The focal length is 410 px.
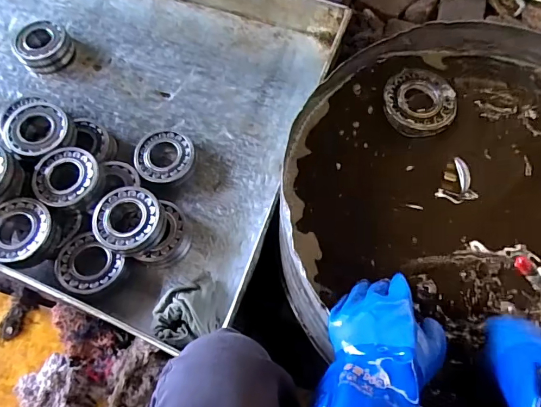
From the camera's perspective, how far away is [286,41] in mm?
873

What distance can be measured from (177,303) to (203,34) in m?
0.572

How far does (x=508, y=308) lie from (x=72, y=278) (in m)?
0.642

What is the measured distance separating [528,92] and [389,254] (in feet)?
1.172

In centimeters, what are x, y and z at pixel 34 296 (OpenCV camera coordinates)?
(-46.9, 18.4, 80.8)

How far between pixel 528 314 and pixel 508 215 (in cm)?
14.2

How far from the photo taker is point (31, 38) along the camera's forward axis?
816 mm

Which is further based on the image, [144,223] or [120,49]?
[120,49]

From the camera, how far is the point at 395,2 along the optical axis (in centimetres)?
100.3

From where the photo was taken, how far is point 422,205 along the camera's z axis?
1.894ft

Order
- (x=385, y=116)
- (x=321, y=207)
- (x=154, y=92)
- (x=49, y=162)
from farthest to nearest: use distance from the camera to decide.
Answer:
1. (x=154, y=92)
2. (x=49, y=162)
3. (x=385, y=116)
4. (x=321, y=207)

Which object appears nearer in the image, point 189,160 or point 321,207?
point 321,207

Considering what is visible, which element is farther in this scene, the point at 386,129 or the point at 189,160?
the point at 189,160

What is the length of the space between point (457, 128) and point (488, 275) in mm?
229

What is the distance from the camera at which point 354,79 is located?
0.633 meters

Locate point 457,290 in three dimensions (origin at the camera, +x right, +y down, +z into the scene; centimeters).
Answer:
(24.1, 11.1, 52.4)

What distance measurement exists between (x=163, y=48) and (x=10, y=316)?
61.9 cm

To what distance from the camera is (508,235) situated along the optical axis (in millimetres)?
574

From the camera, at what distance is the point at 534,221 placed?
58.1 centimetres

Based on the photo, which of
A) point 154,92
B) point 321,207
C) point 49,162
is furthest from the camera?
point 154,92

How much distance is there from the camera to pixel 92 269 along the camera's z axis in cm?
68.2

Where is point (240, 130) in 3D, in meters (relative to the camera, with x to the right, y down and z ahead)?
(-0.060, -0.147, 0.819)

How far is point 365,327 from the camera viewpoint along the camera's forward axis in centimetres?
41.7
